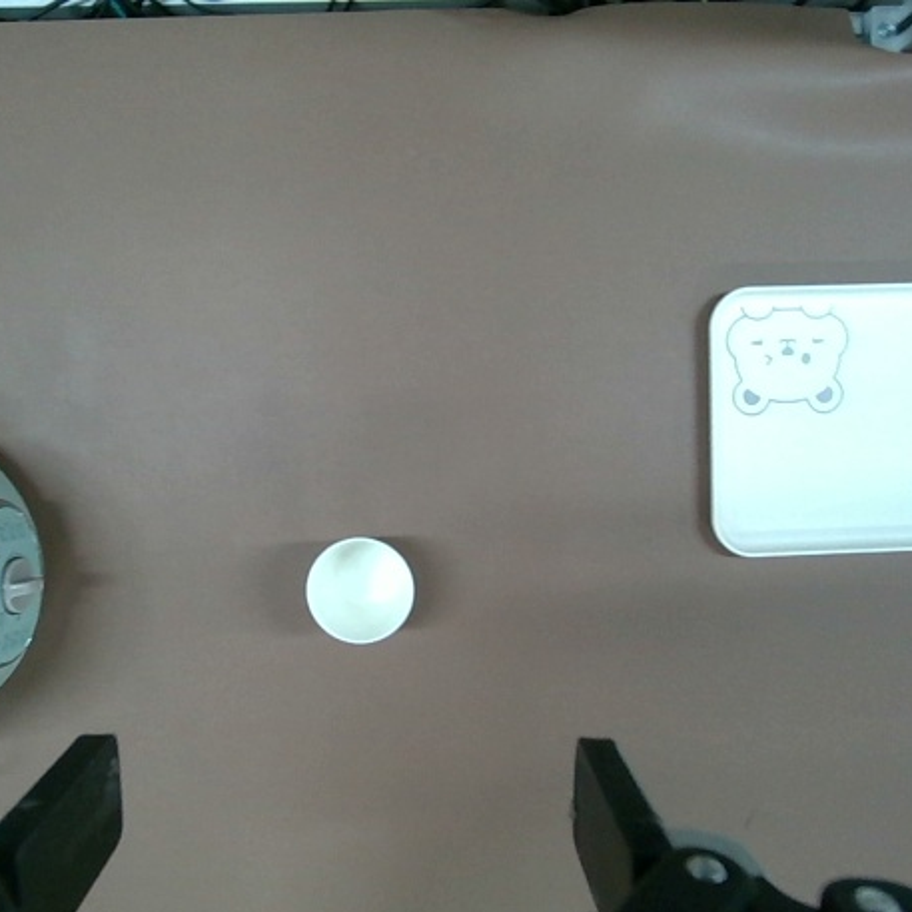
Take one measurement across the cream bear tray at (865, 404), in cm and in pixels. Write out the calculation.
Physical size ≈ 22.0 cm
Edge pixels: (866, 287), (873, 550)
Size in pixels = √((873 - 866)² + (550 - 287)²) = 263 px
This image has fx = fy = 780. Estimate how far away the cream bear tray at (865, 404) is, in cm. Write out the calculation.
Distance = focal length × physical size / size in pixels = 780 × 22.0 / 263 = 65.2 cm
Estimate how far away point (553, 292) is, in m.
0.637
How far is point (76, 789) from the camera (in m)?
0.131
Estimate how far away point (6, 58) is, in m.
0.622
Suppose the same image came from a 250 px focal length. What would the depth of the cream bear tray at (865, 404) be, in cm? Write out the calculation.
Distance = focal length × physical size / size in pixels = 250 × 22.0 / 263 = 20.9 cm
